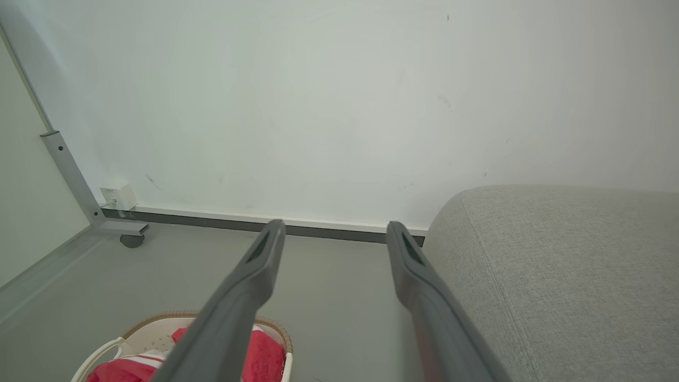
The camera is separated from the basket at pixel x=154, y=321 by 452mm.
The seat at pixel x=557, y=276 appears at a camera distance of 257mm.
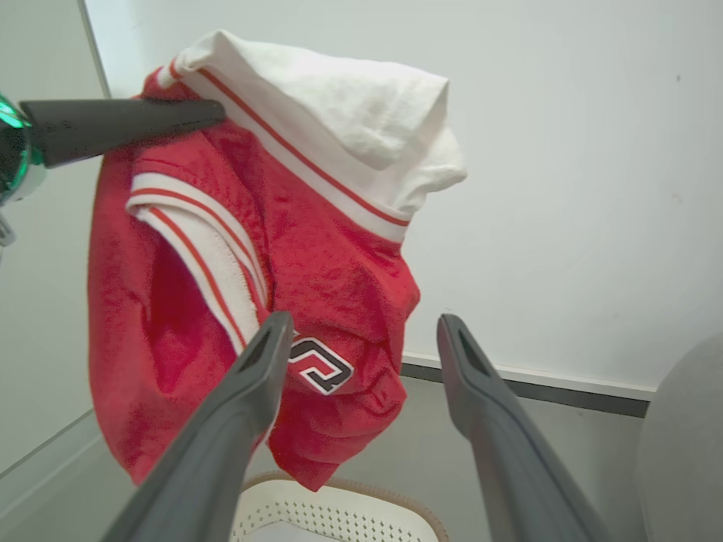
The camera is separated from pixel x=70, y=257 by 741mm.
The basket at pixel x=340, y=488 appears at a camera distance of 472mm.
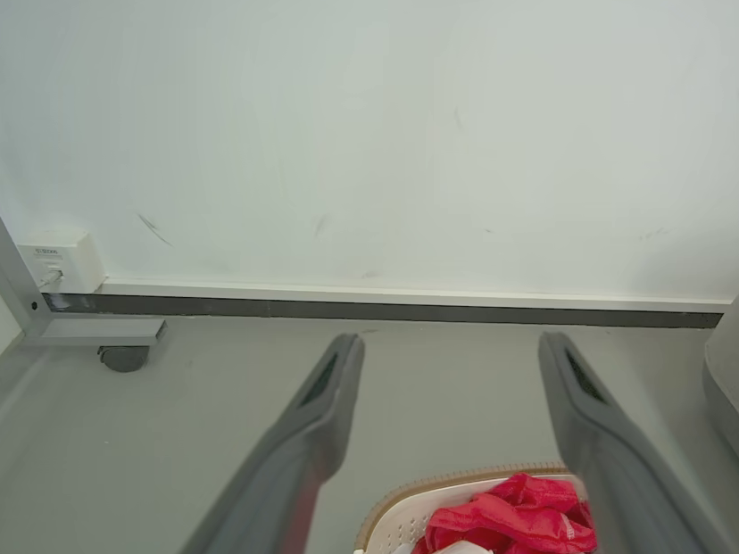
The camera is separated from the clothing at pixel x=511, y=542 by 385mm.
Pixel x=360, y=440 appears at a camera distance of 623mm.
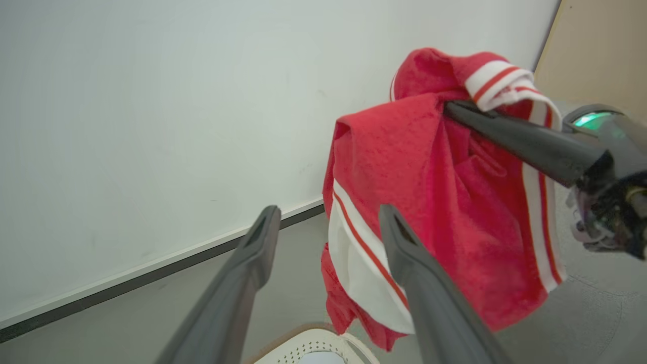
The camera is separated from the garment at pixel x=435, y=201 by 157mm.
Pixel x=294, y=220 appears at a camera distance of 886mm.
